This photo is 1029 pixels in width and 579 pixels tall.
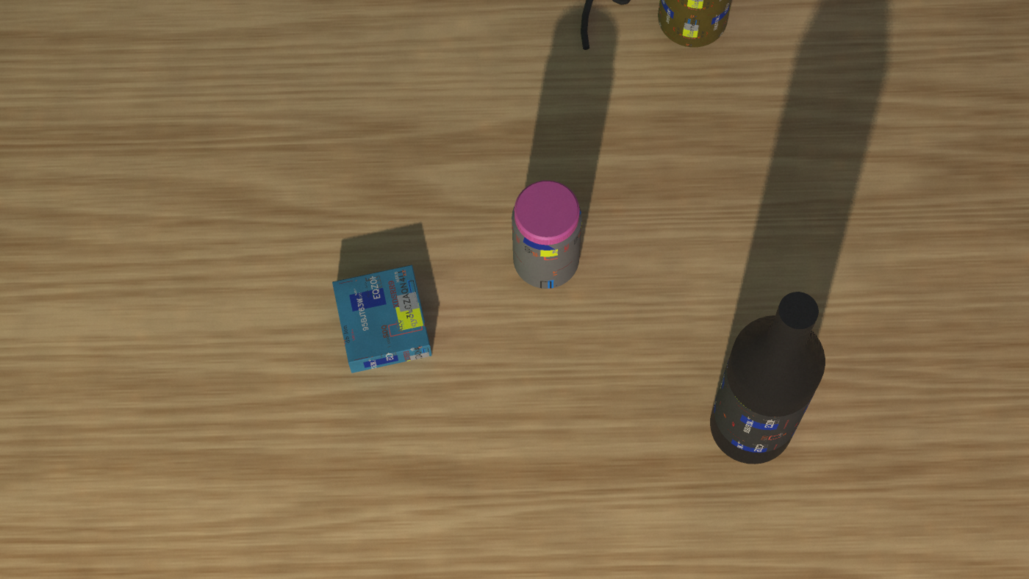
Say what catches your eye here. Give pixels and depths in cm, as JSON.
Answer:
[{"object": "jar", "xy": [546, 234], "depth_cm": 150.6}]

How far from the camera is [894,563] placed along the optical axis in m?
1.52

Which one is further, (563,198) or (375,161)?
(375,161)

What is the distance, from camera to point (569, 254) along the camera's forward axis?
155.1 centimetres

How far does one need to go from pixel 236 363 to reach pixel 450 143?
298 millimetres

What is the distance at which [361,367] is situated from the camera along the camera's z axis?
158.1 cm

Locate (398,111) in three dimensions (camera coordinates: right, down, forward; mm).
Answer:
(-114, -175, 1685)

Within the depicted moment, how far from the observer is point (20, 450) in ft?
5.14

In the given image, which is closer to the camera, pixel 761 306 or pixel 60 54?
pixel 761 306

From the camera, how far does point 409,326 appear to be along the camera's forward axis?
1.57m

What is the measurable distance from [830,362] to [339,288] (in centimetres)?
45.8

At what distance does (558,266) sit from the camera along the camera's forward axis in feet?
5.13

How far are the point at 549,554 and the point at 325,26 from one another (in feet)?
1.90

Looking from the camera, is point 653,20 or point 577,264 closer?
point 577,264

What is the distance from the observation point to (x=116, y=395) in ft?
5.20

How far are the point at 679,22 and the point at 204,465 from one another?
0.62m

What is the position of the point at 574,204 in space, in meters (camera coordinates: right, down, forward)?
(0.053, -0.075, 1.516)

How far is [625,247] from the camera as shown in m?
1.63
